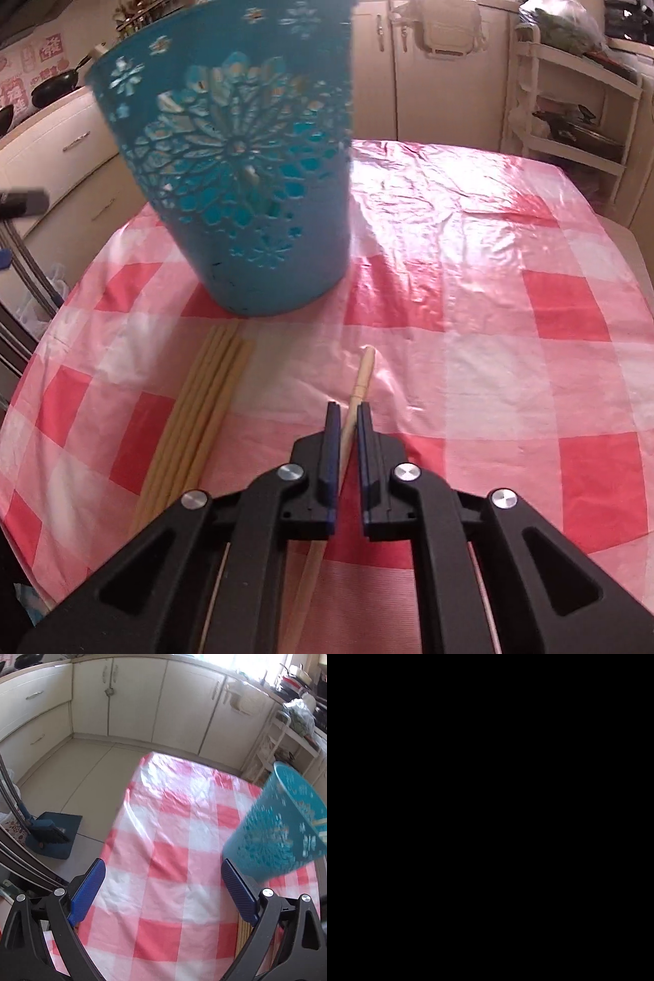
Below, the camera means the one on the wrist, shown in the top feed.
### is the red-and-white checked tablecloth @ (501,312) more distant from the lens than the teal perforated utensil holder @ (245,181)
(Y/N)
Y

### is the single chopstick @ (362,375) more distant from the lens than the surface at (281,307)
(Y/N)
N

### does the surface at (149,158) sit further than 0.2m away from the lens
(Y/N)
N

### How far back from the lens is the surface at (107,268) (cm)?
24.9cm

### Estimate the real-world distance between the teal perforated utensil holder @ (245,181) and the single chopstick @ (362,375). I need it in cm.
10.2cm

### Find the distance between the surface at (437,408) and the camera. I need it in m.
0.129m

